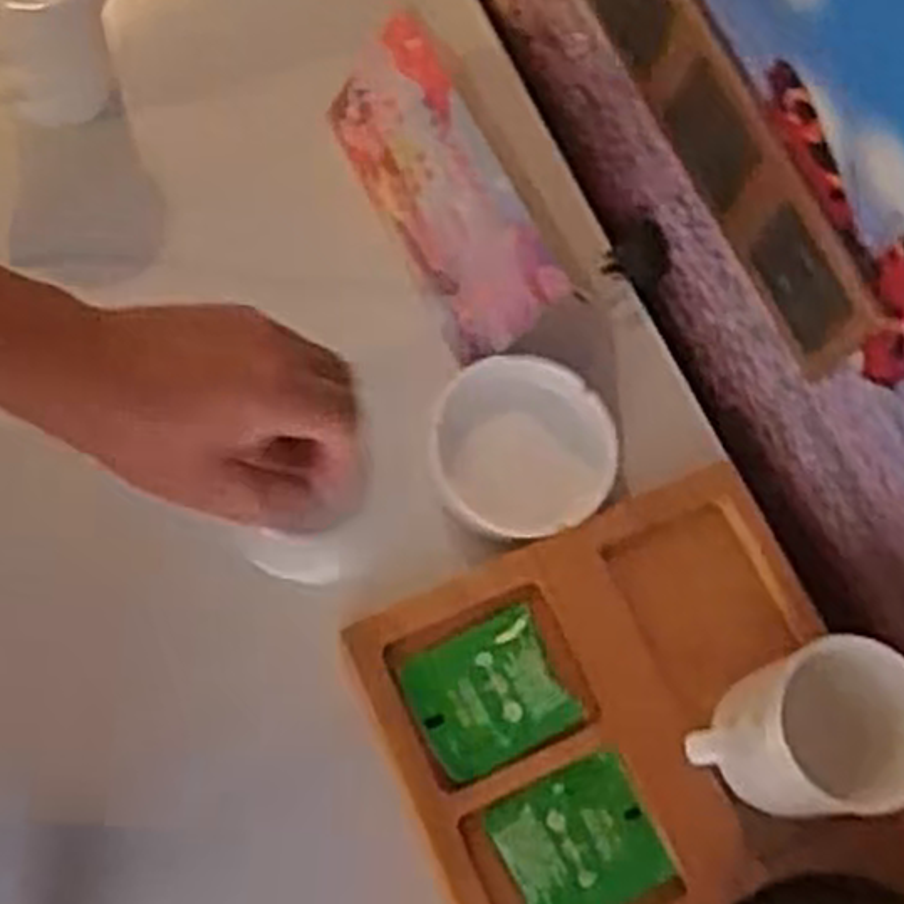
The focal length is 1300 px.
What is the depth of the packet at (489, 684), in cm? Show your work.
Endpoints: (416, 729), (555, 658)
True size ≈ 7.7 cm
Size in pixels = sqrt((555 - 416)^2 + (729 - 658)^2) = 156 px
Distance from the camera = focal length * true size / size in pixels = 1300 * 7.7 / 156 = 64.2 cm
